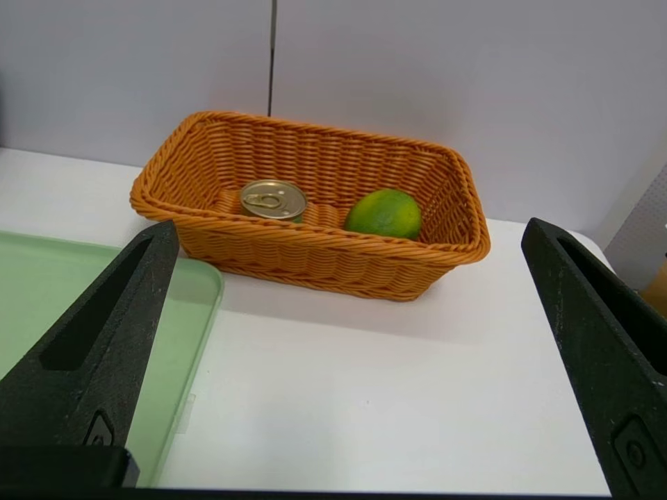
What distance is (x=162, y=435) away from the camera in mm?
297

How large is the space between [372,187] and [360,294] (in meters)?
0.141

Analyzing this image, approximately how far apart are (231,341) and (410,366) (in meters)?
0.152

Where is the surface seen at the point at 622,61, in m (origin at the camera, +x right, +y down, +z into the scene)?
(0.278, -0.182, 0.450)

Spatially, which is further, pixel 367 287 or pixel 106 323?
pixel 367 287

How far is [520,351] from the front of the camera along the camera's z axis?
0.416m

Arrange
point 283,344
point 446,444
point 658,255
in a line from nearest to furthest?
point 446,444 → point 283,344 → point 658,255

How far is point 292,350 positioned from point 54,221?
293 mm

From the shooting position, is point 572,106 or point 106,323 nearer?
point 106,323

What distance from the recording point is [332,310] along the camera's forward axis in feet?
1.386

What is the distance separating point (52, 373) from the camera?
0.071m

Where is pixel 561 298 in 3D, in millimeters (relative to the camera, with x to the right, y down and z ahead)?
(53, 11, 108)

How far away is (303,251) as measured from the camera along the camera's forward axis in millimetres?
379

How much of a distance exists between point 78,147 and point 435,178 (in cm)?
43.0

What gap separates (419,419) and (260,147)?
1.061ft

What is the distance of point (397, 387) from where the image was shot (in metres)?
0.364

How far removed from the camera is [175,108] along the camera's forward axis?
498 mm

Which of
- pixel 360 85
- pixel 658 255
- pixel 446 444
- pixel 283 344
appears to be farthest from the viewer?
pixel 658 255

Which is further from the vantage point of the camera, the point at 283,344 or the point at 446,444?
the point at 283,344

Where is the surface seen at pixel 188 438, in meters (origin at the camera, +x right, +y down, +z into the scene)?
(-0.099, 0.129, 0.302)

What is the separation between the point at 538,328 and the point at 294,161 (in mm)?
303

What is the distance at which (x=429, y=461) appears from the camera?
1.039ft

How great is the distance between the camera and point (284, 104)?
487 millimetres
